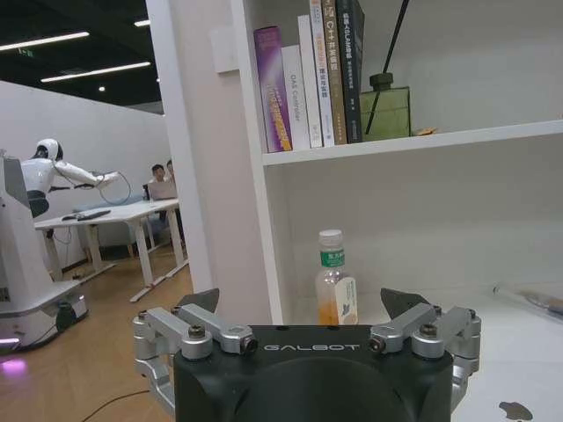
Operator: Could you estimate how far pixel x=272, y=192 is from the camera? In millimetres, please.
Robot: Depth: 608 mm.
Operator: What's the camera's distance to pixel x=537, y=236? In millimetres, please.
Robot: It's roughly 743 mm from the lens.
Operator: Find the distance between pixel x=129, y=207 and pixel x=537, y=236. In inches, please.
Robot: Looks like 139.2 in.
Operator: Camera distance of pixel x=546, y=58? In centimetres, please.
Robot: It's 67.6 cm away.
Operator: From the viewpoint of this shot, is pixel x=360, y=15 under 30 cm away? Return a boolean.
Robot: False
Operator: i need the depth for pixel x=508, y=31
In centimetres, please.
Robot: About 67.6 cm.
